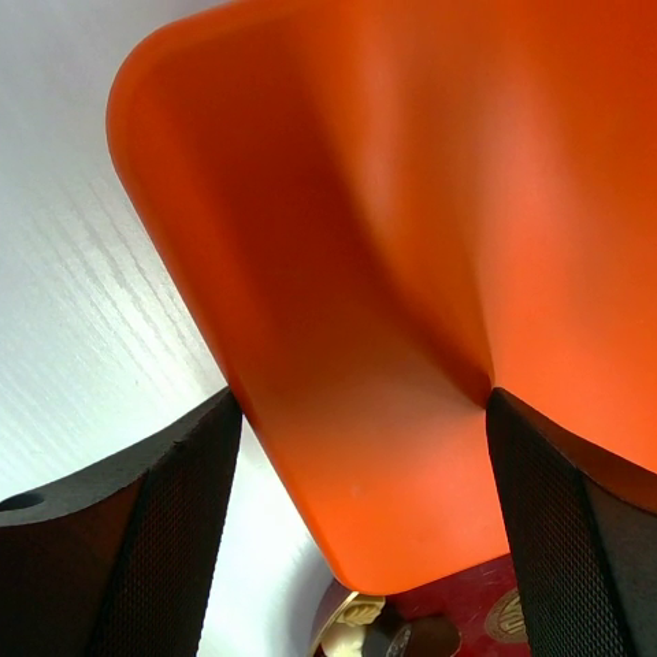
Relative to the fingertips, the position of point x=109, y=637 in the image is lower.
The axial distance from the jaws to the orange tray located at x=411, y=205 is 14 millimeters.
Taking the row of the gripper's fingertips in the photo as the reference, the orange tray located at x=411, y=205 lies above it.
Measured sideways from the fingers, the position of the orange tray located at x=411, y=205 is 11 millimeters to the right.
